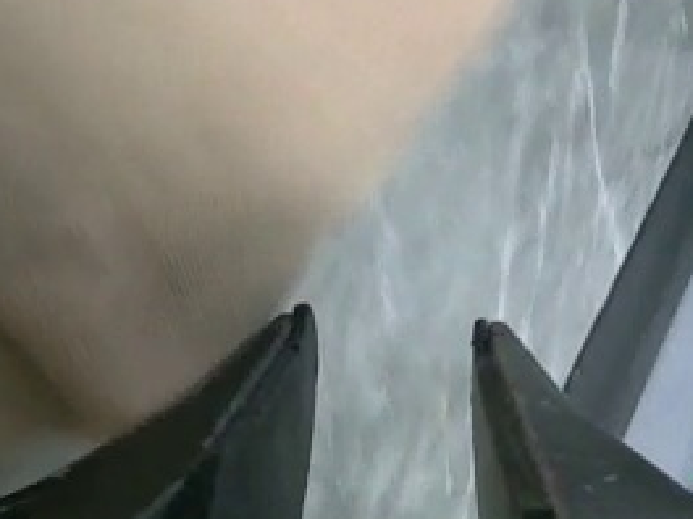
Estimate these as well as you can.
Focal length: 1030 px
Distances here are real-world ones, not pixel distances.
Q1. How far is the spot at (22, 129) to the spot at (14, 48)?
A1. 1.0 cm

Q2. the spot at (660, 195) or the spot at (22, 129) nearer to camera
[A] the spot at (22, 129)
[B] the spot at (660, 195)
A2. A

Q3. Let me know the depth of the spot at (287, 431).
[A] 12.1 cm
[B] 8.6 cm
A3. A

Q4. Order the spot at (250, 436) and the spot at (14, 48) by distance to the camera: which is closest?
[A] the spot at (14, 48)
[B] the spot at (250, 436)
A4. B

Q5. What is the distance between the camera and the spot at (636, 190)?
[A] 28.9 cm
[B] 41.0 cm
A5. B

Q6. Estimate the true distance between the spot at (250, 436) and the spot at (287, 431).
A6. 2.0 cm

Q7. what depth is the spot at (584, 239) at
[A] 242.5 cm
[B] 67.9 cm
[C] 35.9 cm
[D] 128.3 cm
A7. C

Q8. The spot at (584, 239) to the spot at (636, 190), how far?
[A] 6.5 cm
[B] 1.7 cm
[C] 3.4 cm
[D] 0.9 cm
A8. A

